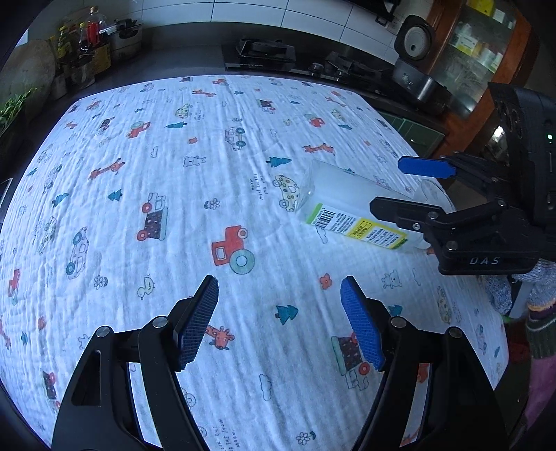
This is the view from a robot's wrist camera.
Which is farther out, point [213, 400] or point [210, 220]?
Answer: Point [210, 220].
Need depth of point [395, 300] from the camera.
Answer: 18.3 cm.
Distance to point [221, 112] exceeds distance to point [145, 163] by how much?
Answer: 8.4 cm.
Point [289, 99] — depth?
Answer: 37.2 cm.
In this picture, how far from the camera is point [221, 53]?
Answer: 56.7 cm.
